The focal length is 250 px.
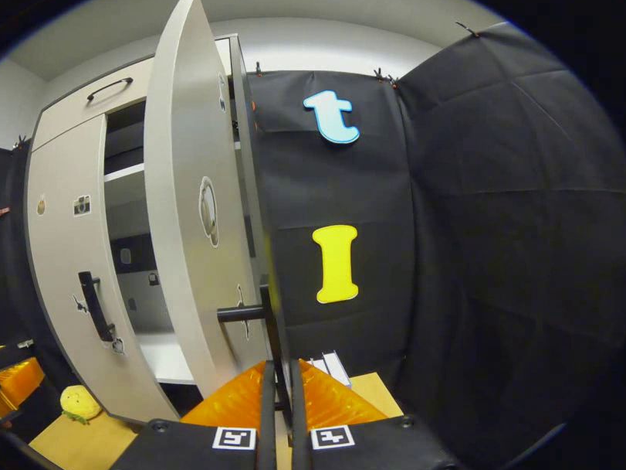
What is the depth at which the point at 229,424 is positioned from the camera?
61 mm

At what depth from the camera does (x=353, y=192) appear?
792 mm

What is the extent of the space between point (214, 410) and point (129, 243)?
0.66m

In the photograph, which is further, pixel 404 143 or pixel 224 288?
pixel 404 143

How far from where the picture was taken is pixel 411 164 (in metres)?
0.83

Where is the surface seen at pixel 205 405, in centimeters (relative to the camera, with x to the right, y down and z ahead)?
(-4.2, 8.1, 7.3)

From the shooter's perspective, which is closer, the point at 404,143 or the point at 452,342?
the point at 452,342

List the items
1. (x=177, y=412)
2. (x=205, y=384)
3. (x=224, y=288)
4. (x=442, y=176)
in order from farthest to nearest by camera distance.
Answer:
(x=442, y=176)
(x=177, y=412)
(x=224, y=288)
(x=205, y=384)

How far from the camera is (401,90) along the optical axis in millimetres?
791

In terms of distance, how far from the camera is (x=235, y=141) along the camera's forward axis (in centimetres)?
32.8

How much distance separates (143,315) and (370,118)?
1.05 metres

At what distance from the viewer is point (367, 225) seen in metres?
0.81

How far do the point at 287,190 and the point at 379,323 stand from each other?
2.022 ft

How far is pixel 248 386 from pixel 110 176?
1.364 feet

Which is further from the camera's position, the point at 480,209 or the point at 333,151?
the point at 333,151

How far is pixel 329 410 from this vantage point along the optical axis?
0.07 meters

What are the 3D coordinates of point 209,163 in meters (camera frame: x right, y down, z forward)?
(-0.072, -0.059, 0.159)

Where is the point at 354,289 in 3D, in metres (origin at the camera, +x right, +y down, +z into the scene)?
(0.143, 0.204, 0.806)

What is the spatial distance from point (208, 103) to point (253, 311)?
7.45 inches

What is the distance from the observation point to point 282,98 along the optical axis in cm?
73.5

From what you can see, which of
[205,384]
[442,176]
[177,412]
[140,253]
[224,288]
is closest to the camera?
[205,384]

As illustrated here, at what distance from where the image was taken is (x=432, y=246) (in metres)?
0.78

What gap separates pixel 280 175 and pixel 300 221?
0.575 ft
